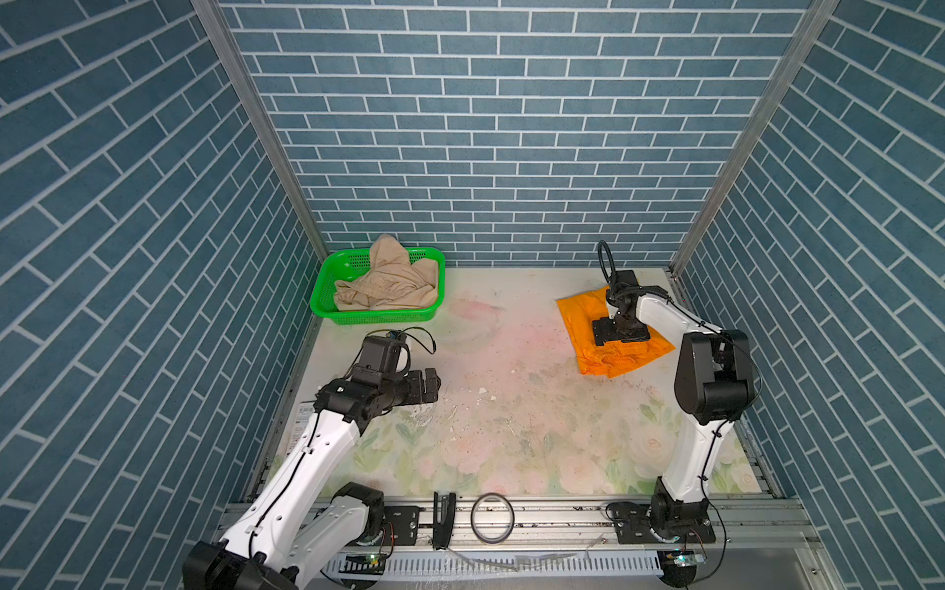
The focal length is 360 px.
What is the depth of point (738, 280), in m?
0.98
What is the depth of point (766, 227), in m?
0.88
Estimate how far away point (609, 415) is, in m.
0.92
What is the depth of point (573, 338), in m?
1.05
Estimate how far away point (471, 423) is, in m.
0.90
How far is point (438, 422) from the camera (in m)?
0.90
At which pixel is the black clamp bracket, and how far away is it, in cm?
(445, 504), 76.2 cm
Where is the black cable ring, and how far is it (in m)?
(488, 495), 0.782 m
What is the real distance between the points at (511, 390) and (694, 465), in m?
0.46
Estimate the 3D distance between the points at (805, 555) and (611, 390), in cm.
47.6
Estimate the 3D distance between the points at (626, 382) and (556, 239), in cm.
50.2
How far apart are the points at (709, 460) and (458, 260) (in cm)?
92.4
